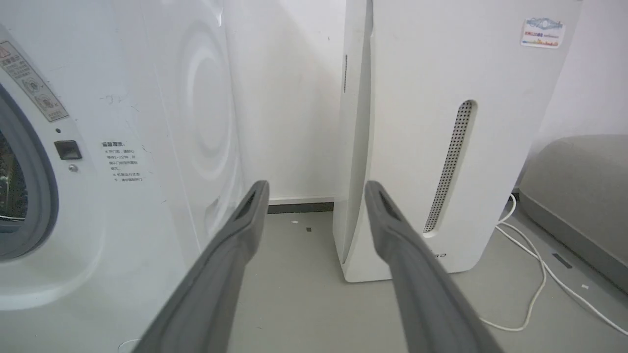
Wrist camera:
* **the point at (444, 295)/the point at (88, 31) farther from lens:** the point at (88, 31)
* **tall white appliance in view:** yes
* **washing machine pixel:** (148, 146)
